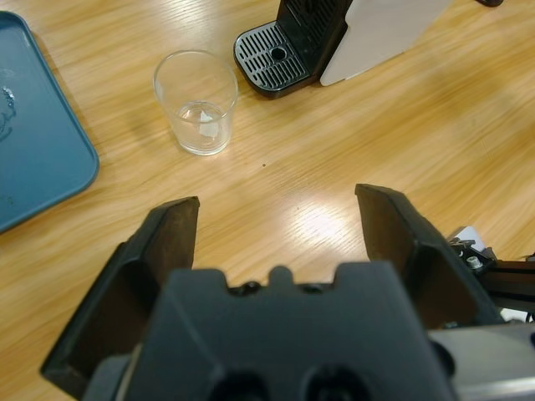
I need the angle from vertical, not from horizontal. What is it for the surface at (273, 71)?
88 degrees
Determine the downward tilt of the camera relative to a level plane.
74 degrees
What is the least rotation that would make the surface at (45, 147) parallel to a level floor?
1 degree
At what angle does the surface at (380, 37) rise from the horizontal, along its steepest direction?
89 degrees
